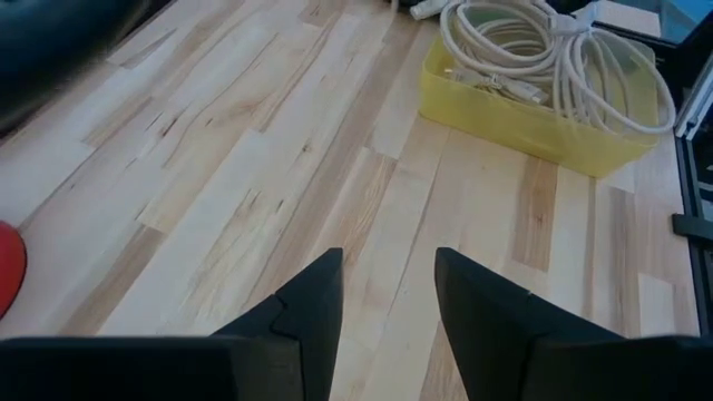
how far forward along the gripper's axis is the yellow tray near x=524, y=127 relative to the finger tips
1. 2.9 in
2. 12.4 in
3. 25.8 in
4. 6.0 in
2
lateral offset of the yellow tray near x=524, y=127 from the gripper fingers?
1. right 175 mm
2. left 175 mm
1
